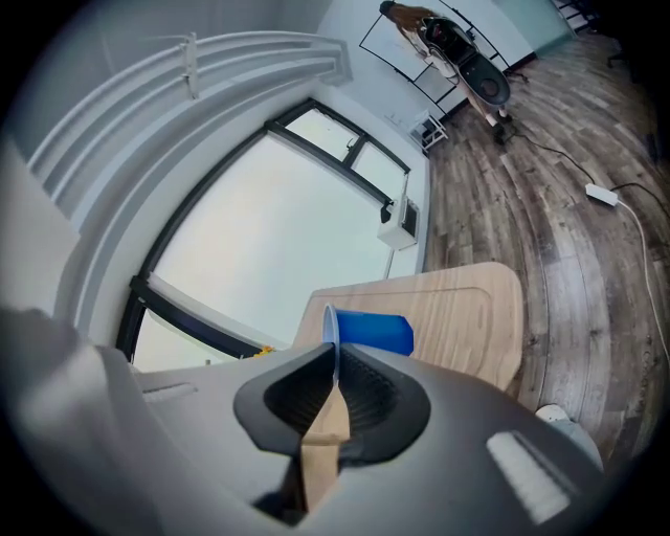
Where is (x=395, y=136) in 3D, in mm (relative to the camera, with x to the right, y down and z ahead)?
(743, -1666, 1642)

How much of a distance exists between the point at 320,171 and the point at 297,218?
578mm

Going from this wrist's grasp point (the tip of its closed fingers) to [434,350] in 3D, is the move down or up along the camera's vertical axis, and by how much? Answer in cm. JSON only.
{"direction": "down", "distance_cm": 5.6}

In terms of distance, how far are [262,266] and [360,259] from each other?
0.805m

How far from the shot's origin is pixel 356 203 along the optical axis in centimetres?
147.8

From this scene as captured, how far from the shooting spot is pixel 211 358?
775mm

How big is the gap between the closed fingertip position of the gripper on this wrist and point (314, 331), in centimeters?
47.6

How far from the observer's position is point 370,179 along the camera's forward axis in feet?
5.350

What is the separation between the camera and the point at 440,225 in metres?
1.214

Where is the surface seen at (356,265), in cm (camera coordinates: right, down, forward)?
(16.2, 0.0, 134.9)

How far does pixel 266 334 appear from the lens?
3.160 ft

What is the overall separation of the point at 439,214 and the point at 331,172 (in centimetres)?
110.4

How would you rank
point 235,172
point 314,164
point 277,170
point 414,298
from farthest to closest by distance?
point 314,164 > point 277,170 > point 235,172 > point 414,298

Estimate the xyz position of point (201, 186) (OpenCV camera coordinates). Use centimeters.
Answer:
(-97.7, -56.4, 85.5)

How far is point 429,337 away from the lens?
0.609 ft

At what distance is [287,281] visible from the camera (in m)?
1.088

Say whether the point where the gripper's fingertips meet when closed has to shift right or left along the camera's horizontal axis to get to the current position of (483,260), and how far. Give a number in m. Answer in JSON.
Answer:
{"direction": "right", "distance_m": 0.902}

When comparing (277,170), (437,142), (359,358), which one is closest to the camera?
(359,358)

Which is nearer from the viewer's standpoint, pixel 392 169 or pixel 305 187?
pixel 305 187

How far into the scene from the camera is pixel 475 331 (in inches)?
5.39

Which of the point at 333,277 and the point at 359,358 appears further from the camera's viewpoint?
the point at 333,277

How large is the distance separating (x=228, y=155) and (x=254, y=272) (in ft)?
3.237

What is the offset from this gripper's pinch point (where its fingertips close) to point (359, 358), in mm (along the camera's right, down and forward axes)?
(20, 4, -18)

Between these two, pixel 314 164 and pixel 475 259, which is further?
pixel 314 164

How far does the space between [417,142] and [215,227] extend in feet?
8.762

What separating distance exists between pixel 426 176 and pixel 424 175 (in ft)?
0.099

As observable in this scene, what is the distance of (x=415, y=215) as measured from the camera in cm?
129.9
